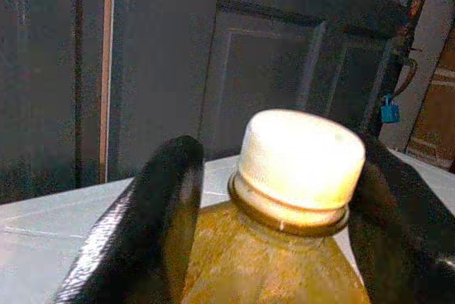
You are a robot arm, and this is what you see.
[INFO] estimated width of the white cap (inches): 1.1
